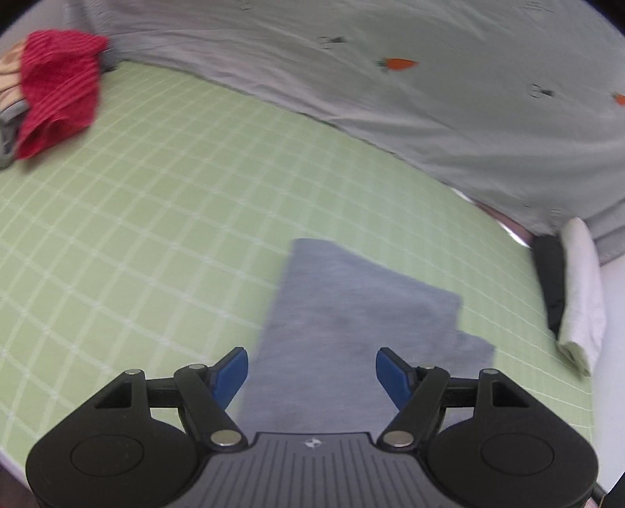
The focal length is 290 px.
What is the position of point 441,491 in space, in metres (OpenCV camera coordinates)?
(0.025, 0.041, 0.042)

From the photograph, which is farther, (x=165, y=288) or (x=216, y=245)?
(x=216, y=245)

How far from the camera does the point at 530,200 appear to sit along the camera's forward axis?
0.535m

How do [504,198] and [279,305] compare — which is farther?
[504,198]

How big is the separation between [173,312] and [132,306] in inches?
1.63

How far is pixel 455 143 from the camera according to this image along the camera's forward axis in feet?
1.661

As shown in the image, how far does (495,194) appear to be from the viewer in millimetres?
556

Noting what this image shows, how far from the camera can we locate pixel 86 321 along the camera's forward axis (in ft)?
0.678

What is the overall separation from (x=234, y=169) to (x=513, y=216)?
0.635 meters

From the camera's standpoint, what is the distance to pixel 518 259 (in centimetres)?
56.0

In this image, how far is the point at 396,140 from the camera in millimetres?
535

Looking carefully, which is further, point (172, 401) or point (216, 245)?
point (216, 245)

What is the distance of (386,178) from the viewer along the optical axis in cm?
48.7

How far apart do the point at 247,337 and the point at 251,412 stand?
0.070 m

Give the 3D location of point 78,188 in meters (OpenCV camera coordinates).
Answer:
(-0.291, -0.114, 0.261)

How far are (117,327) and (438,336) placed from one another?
34.5 centimetres

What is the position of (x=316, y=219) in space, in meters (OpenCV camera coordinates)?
(0.004, -0.079, 0.371)

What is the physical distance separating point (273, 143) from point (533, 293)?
613 millimetres

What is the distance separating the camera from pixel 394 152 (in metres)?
0.544

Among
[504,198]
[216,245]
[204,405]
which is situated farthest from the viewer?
[504,198]

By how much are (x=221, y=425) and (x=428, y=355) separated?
296 mm

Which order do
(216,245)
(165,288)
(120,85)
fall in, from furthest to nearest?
(120,85), (216,245), (165,288)

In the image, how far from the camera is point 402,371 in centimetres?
10.6
